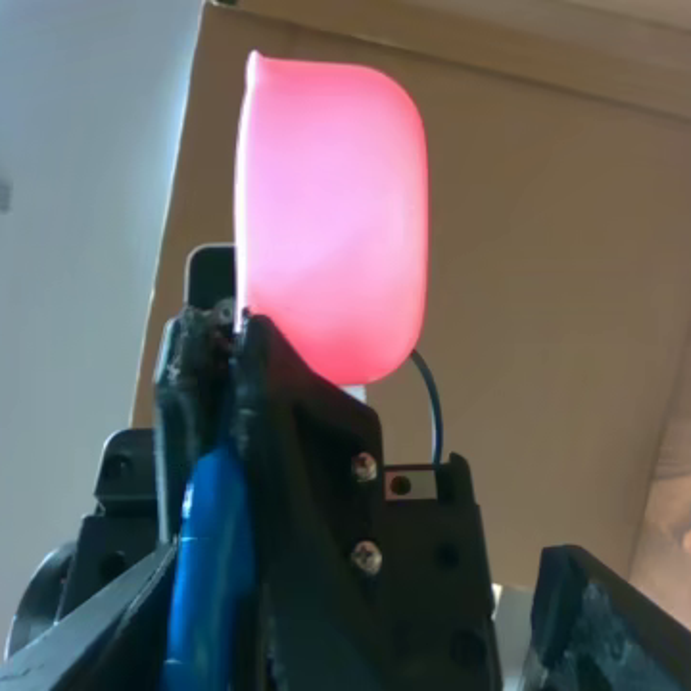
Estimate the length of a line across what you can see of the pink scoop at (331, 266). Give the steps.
True span ≈ 6.1 cm
Edges: (331, 64), (331, 381)
Apparent span = 381 - 64 = 317 px
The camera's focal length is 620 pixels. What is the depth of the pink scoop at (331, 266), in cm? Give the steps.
Depth = focal length × true span / apparent span = 620 × 6.1 / 317 = 11.9 cm
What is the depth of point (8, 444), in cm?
212.4
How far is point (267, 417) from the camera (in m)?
0.09
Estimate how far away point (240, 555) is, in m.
0.09
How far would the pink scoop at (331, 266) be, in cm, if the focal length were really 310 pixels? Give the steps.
Depth = focal length × true span / apparent span = 310 × 6.1 / 317 = 6.0 cm
